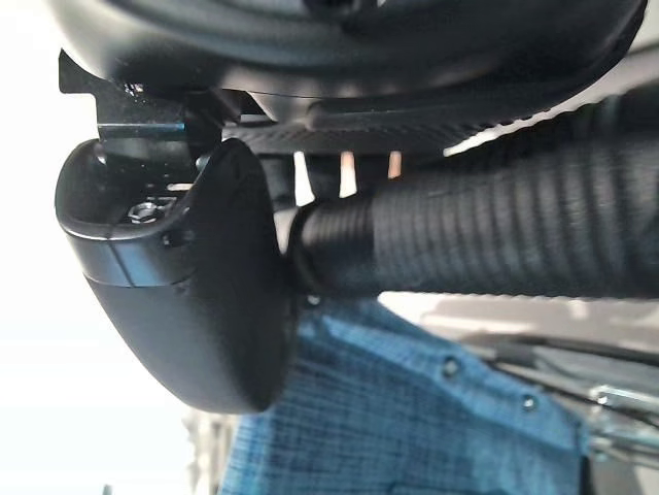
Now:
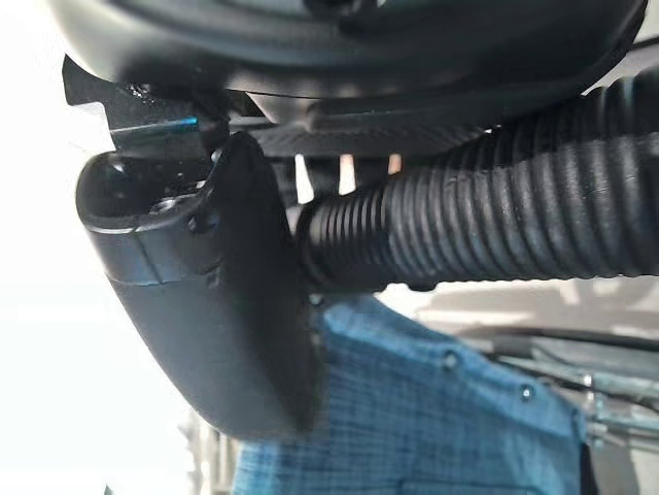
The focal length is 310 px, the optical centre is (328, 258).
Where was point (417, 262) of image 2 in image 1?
moved
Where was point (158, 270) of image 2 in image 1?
moved
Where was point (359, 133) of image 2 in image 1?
on the gripper
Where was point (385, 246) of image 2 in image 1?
moved
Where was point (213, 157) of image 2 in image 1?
moved
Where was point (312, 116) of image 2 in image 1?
on the gripper
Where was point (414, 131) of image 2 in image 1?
on the gripper
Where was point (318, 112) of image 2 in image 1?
on the gripper
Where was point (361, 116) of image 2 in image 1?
on the gripper
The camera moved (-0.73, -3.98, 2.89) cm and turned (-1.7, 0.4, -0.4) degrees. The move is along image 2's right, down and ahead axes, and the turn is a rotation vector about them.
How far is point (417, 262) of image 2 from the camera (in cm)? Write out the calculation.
In image 1: it moved, so can't triangulate
Estimated depth: about 6.8 cm
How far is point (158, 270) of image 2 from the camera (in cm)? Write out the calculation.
In image 1: it moved, so can't triangulate
Estimated depth: about 5.4 cm
